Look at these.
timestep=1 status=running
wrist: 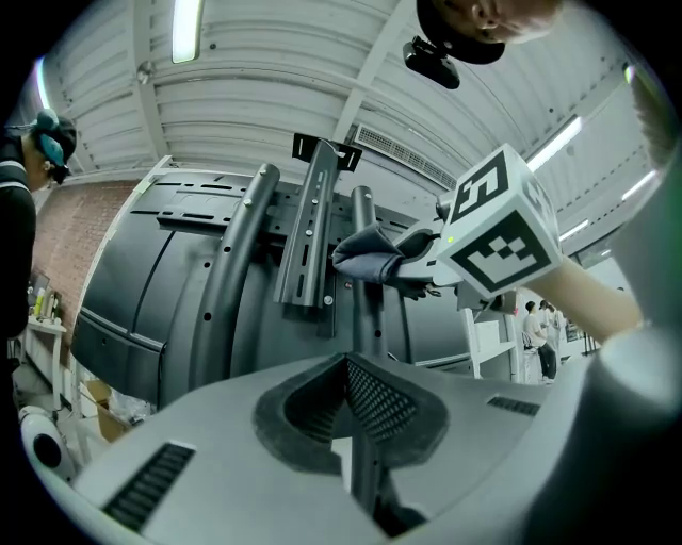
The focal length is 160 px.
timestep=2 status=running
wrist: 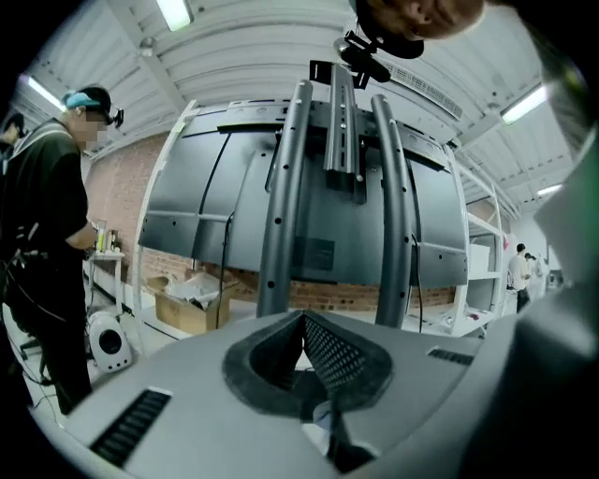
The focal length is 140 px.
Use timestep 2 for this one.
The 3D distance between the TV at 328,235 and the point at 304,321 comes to 20.8 cm.
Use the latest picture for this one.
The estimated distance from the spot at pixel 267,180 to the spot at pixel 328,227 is 18.1 cm.
